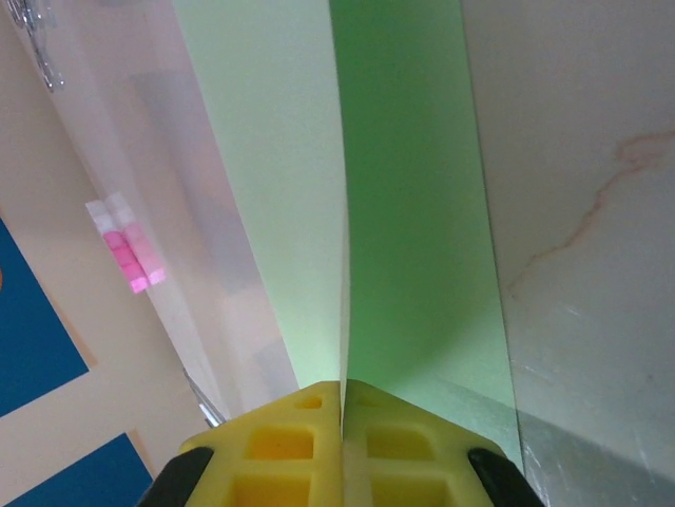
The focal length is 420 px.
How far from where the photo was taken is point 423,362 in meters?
0.096

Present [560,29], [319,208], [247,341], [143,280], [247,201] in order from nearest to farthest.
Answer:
[560,29], [319,208], [247,201], [247,341], [143,280]

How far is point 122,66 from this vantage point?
0.668 feet

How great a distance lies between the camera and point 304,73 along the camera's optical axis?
0.088 m

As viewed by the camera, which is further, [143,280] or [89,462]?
[89,462]

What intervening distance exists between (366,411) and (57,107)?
673mm

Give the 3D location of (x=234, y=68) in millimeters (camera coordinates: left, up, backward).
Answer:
(27, 50, -112)

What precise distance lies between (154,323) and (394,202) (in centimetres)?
70.9

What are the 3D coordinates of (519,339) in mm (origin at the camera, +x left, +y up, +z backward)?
(-32, -15, -72)

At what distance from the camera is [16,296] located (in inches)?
23.50

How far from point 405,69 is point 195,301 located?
295mm

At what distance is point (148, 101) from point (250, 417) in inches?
6.86

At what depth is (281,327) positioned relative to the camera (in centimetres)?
17.7

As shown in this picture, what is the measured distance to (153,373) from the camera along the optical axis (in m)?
0.705

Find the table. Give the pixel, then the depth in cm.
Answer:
(591, 160), 5.0 cm

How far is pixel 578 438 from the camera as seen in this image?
70 millimetres

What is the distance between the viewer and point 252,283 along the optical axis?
183 mm
